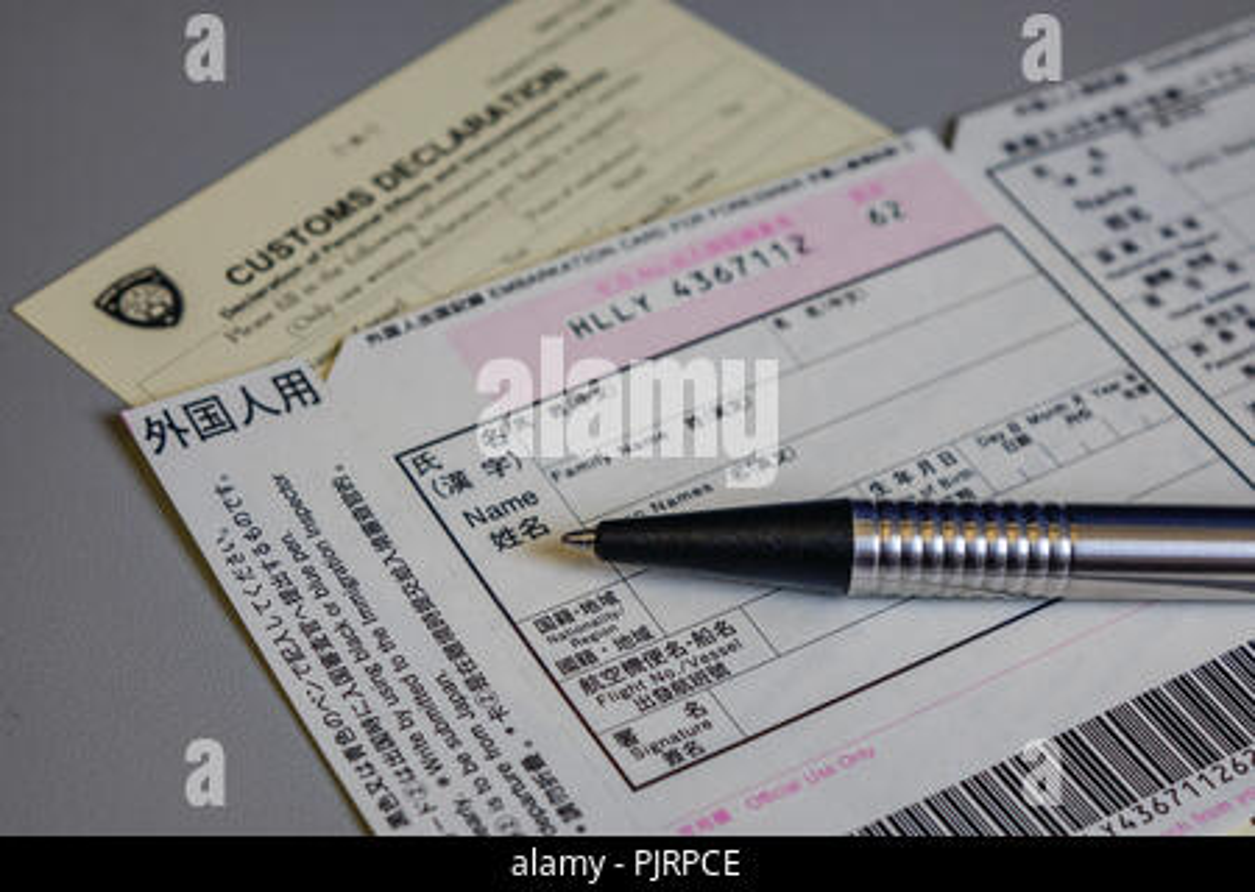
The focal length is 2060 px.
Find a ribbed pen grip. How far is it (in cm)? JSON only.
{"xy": [960, 547], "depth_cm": 18.9}
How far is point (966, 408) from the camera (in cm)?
20.7
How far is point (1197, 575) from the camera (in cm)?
19.3
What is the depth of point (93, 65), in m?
0.233
